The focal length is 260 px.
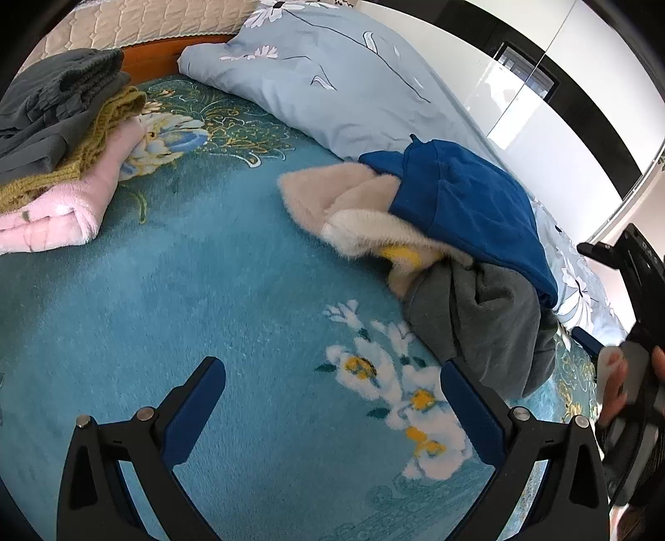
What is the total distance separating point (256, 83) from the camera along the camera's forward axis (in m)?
0.365

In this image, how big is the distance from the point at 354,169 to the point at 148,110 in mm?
421

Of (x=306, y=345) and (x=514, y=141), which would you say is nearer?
(x=306, y=345)

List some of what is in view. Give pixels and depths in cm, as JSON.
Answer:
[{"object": "teal blanket", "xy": [166, 291], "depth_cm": 17.1}]

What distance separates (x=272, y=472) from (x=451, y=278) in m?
0.233

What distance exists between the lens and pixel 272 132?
0.370 meters

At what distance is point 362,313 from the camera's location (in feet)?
0.756

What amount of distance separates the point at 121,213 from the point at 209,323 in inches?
6.27

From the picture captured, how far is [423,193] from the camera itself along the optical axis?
25.8cm

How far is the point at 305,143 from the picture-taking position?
1.244ft

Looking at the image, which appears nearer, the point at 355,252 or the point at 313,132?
the point at 355,252

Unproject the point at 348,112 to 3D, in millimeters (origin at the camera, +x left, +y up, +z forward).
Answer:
(-32, 317, 386)

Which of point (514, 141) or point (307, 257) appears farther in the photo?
point (514, 141)

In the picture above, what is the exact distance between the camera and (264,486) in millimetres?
124

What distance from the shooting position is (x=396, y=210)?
0.785ft

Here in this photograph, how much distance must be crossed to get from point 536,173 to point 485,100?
1.715ft

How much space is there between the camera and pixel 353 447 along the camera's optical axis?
0.526 ft

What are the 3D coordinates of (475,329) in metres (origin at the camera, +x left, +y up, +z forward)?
(-0.133, -0.039, 0.207)
